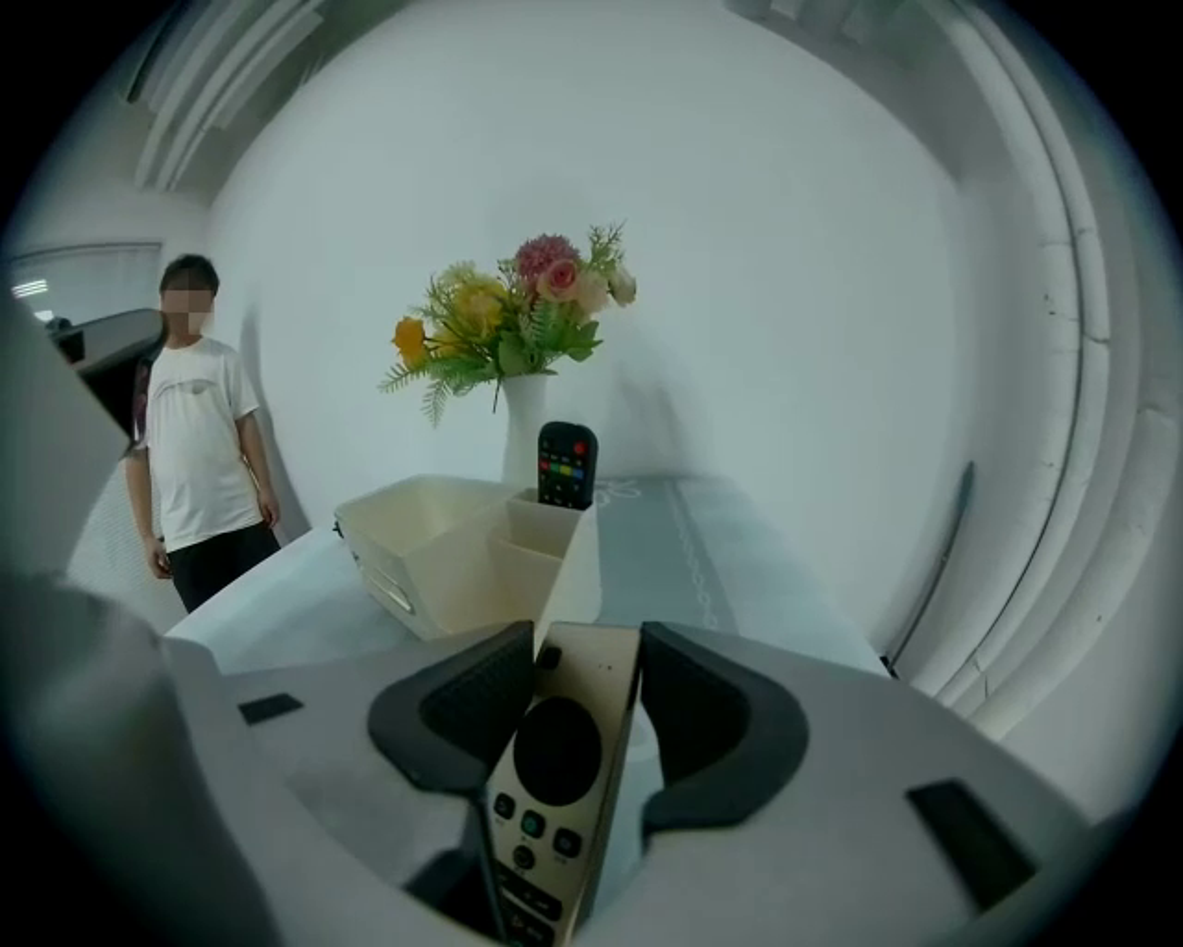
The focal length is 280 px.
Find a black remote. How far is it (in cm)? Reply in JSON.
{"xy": [568, 463], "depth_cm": 18.5}
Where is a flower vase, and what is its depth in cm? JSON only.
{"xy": [518, 322], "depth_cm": 25.4}
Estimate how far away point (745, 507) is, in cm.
37.9
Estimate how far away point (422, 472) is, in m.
0.602
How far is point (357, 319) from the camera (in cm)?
50.4
